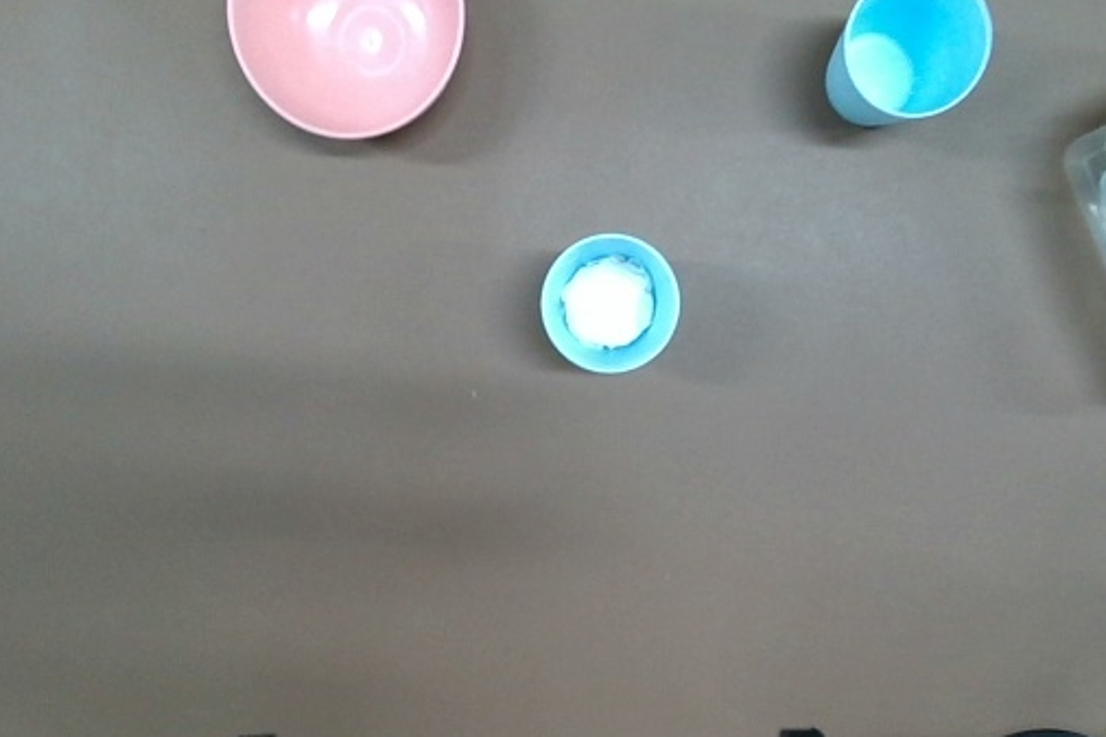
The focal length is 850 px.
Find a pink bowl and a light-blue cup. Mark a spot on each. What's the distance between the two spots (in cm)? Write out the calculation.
Pink bowl: pixel (348, 9), depth ≈ 50.8 cm
Light-blue cup: pixel (912, 53), depth ≈ 50.5 cm
Difference across the image ≈ 34.1 cm
Depth difference = 50.8 - 50.5 = 0.3 cm
Straight-line distance = √(difference across the image² + depth difference²) = √(34.1² + 0.3²) = 34.1 cm
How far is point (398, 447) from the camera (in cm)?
56.8
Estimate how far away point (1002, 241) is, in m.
0.533
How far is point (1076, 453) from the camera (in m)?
0.555
